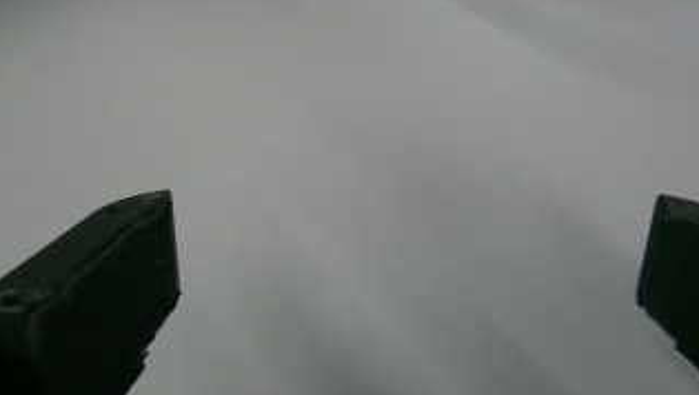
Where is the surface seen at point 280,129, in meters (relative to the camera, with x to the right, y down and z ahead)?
(-0.026, -0.026, 0.182)

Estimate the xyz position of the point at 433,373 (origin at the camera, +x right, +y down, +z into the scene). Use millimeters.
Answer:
(21, 44, 123)

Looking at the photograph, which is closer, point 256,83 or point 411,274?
point 411,274

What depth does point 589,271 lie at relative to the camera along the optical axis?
133mm

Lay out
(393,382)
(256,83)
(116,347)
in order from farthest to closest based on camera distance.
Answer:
1. (256,83)
2. (393,382)
3. (116,347)

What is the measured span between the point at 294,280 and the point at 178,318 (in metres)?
0.035

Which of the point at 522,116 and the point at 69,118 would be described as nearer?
the point at 522,116

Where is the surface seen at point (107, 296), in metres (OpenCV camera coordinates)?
(-0.033, 0.014, 0.067)

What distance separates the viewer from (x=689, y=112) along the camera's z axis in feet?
0.533

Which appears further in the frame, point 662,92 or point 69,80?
point 69,80

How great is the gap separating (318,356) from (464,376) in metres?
0.038

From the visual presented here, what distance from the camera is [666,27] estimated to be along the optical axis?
189 mm

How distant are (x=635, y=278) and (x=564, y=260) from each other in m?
0.018

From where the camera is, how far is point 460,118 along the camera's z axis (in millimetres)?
173

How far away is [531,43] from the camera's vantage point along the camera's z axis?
0.193 metres

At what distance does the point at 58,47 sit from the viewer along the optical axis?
23.4 centimetres

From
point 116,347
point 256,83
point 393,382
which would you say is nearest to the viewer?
point 116,347

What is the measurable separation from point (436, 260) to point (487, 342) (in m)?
0.027

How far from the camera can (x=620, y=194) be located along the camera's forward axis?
0.482ft

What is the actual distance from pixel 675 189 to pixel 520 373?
0.078 metres

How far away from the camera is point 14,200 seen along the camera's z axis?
0.178 metres

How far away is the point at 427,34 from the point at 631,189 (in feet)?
0.341

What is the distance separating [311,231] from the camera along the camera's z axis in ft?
0.502
